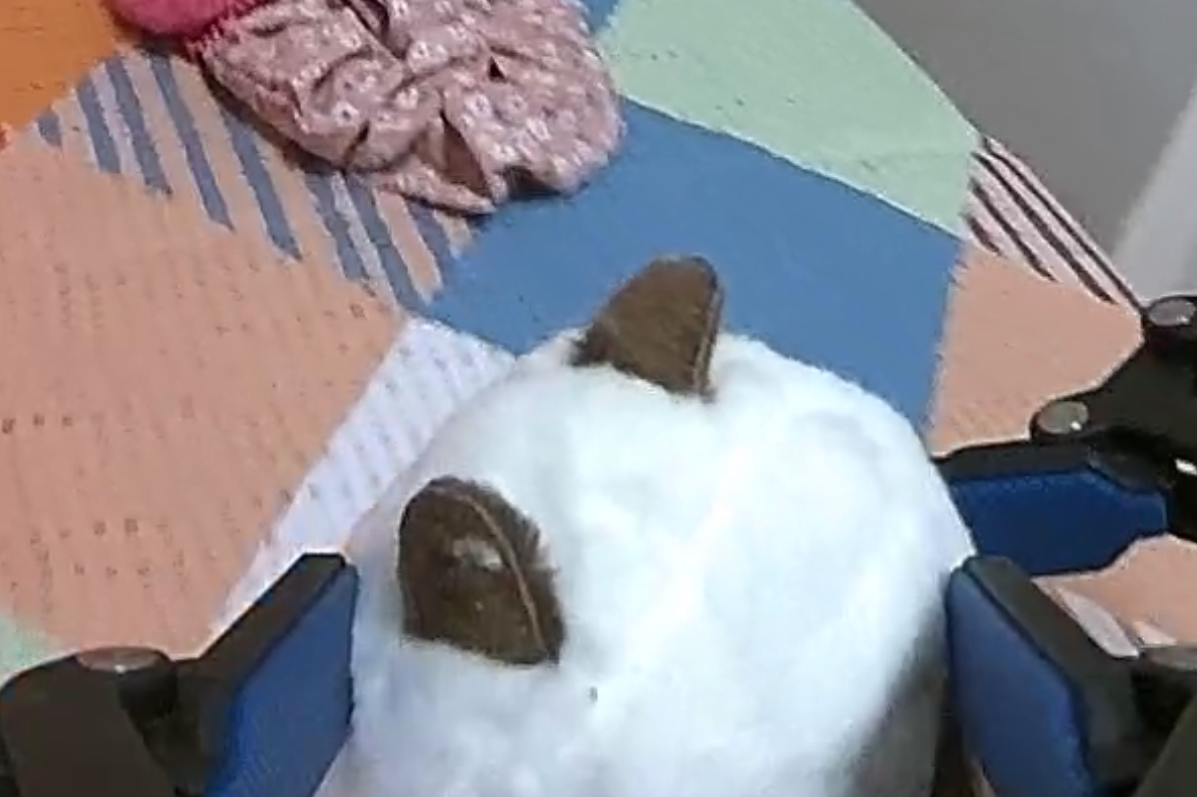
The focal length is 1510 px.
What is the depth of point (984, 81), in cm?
107.8
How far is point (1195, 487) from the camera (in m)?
0.187
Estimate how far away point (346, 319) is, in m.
0.344
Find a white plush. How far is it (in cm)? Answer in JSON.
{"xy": [755, 543], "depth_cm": 14.3}
